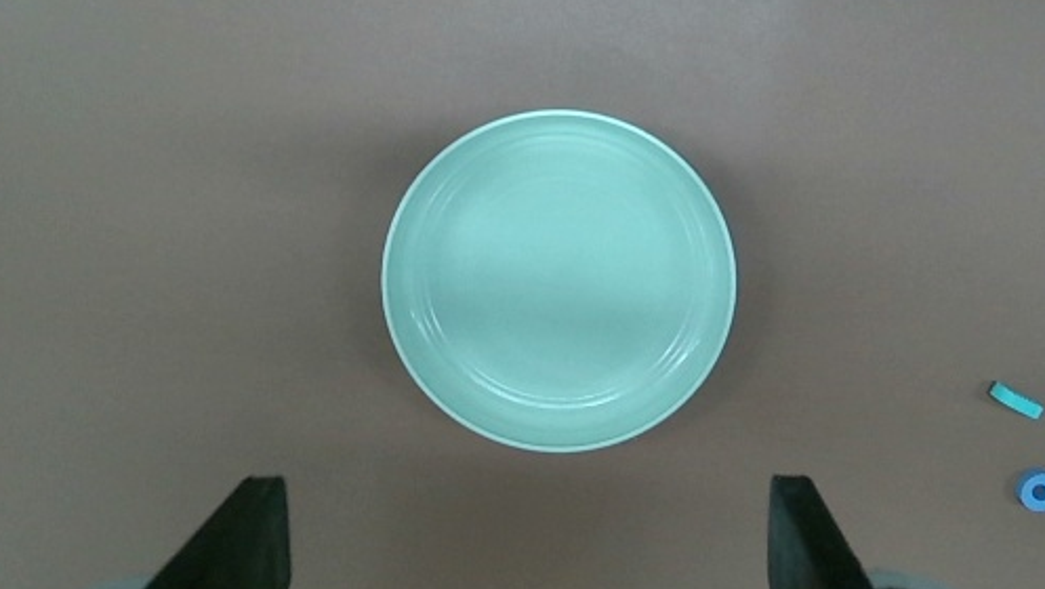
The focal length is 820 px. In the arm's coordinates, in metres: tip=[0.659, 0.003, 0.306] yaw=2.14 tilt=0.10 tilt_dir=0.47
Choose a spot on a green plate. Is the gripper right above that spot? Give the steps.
Green plate: pixel (560, 276)
Going straight down, the gripper lands at: (569, 193)
Gap right in the picture ≈ -0.007 m
Gap up in the picture ≈ -0.050 m
Picture right, in the arm's axes = (cos(yaw), sin(yaw)) = (cos(2.14), sin(2.14)) = (-0.539, 0.842)
Picture up, in the arm's axes = (-sin(yaw), cos(yaw)) = (-0.842, -0.539)
Move = gap right × picture right + gap up × picture up = -0.007 × (-0.539, 0.842) + (-0.050) × (-0.842, -0.539) = (0.046, 0.021) m
Target = tip + move = (0.659, 0.003) + (0.046, 0.021) = (0.705, 0.024) m
Length of the move = √(0.046² + 0.021²) = 0.051 m
Lined up (within 0.02 m)? 0.051 ≥ 0.02, so no
